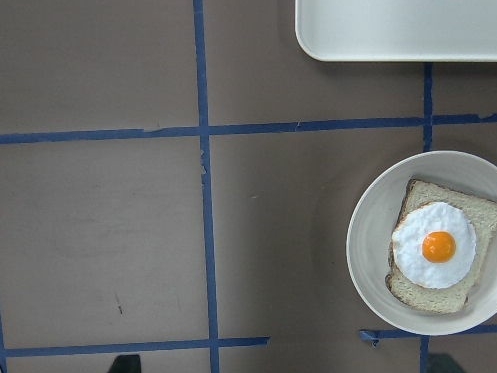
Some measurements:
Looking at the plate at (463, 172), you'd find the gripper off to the left in this shot.
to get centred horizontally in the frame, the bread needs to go left.
